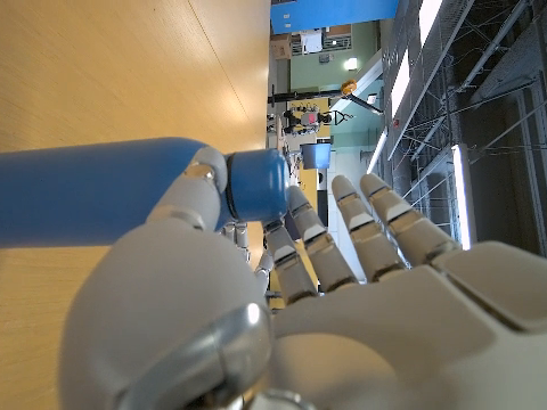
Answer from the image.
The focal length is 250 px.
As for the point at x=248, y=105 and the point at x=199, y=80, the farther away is the point at x=248, y=105.
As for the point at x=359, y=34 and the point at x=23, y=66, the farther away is the point at x=359, y=34.
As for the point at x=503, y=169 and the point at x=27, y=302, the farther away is the point at x=503, y=169.
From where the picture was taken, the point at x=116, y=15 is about 36 centimetres away.
